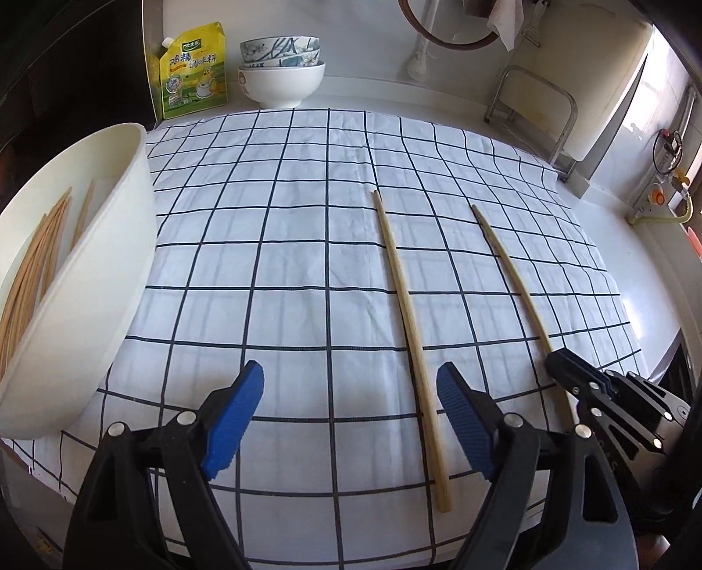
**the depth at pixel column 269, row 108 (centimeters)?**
Somewhere near 33 cm.

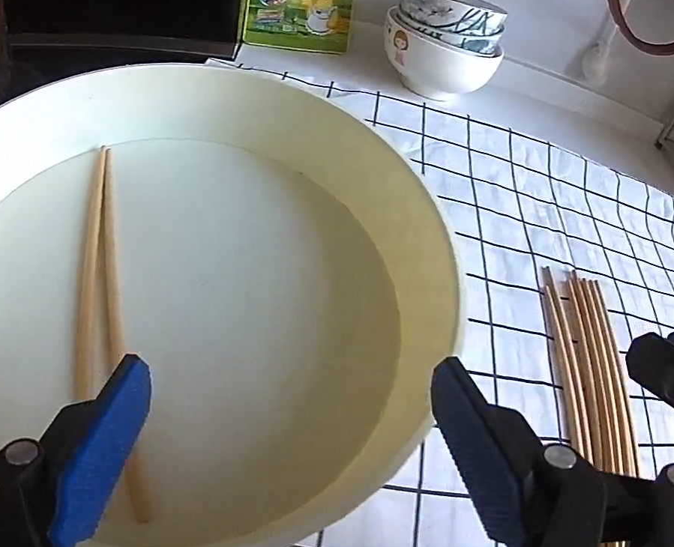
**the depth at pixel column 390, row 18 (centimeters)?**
Somewhere near 43 cm.

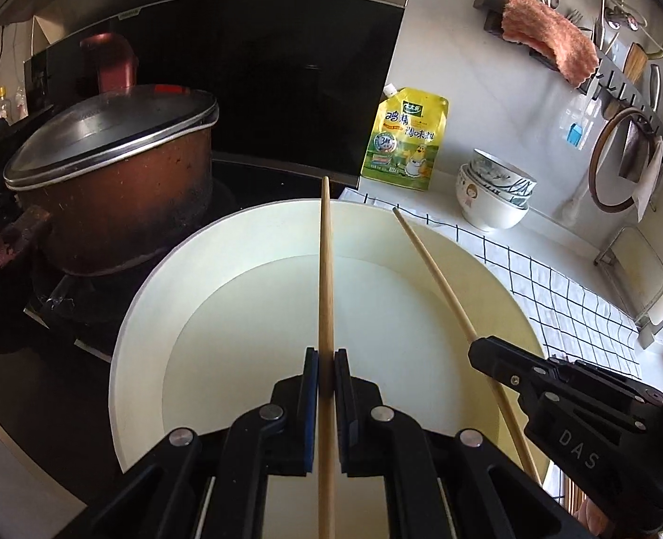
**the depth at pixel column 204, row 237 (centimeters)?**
Somewhere near 19 cm.

